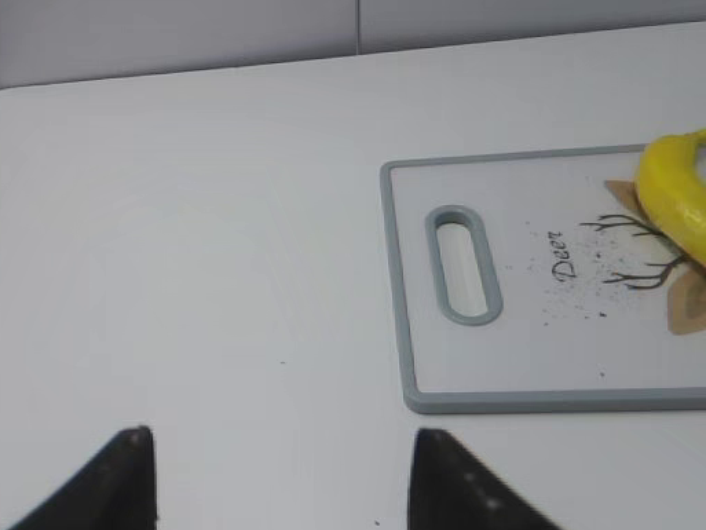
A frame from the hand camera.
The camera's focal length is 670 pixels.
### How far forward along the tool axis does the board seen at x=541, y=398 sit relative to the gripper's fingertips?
241 millimeters

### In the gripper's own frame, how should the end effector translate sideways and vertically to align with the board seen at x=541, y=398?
151 millimeters right and 116 millimeters down

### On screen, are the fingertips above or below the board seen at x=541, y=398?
below

